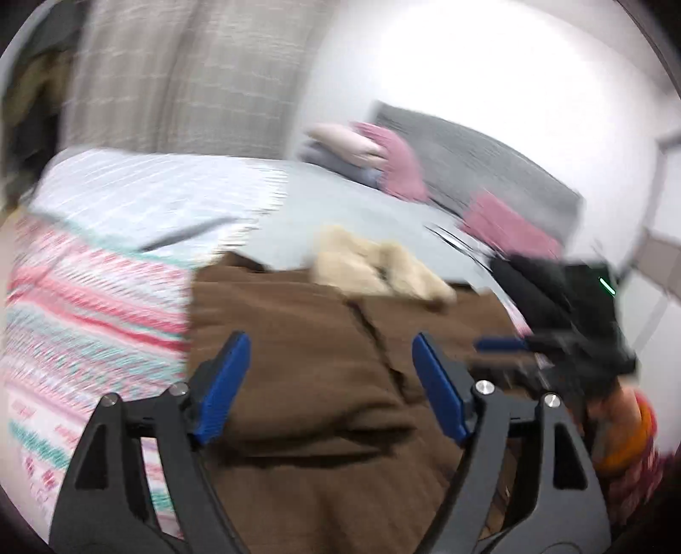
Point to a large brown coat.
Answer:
[307,349]

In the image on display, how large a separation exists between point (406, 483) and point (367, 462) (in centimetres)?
3.9

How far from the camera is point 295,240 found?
50.1 cm

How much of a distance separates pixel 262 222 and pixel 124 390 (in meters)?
0.434

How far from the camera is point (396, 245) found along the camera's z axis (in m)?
0.476

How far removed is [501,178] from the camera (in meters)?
1.468

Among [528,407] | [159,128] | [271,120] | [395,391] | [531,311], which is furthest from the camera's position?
[271,120]

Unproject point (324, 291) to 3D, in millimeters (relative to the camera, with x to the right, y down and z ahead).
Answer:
(-12, 18, 324)

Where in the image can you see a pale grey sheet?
(340, 200)

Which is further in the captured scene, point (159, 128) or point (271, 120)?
point (271, 120)

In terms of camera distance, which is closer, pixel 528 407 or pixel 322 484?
pixel 528 407

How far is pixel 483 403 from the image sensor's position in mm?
65

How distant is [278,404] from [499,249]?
1528 millimetres

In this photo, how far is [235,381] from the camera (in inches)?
3.65

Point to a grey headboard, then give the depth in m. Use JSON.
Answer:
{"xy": [489, 157], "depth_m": 1.490}

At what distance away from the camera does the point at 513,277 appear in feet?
2.598

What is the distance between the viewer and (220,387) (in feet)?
0.256

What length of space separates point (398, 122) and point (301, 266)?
6.708 ft

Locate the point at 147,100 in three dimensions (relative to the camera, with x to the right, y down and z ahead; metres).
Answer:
(-1.346, -1.275, 1.206)

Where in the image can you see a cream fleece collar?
(375, 266)

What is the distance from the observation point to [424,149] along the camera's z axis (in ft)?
5.837
